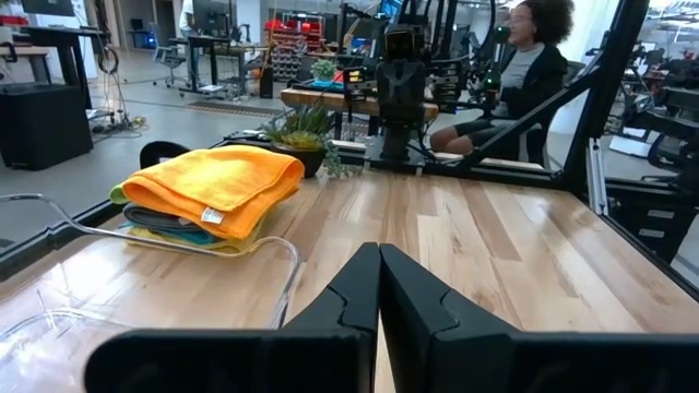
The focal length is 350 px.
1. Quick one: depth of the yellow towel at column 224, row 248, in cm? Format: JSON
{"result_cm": 42.3}
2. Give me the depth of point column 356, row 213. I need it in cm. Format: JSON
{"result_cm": 56.4}
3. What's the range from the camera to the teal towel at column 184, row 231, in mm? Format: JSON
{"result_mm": 421}
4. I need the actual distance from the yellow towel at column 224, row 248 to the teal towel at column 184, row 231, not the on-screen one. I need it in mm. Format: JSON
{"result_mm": 52}
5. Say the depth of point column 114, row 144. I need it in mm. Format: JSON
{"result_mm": 3556}
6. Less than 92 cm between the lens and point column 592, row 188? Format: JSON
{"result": true}
